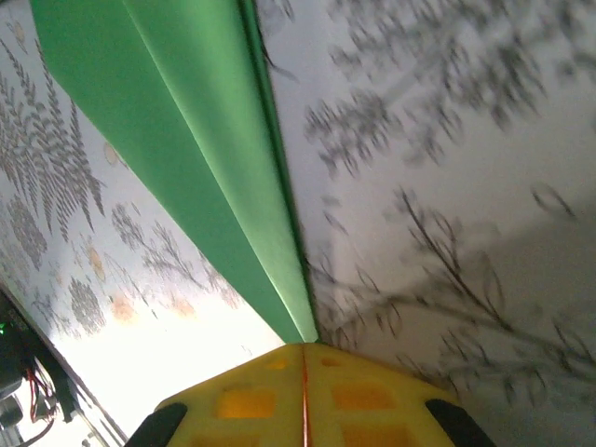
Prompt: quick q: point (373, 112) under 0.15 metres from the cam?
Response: yes

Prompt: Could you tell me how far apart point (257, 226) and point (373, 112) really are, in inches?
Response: 1.5 inches

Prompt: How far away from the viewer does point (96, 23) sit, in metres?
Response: 0.102 metres

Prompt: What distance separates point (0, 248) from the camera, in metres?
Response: 0.324 metres

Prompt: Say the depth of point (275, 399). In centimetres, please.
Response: 6.8 centimetres

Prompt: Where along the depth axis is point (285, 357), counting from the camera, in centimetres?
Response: 8.2 centimetres

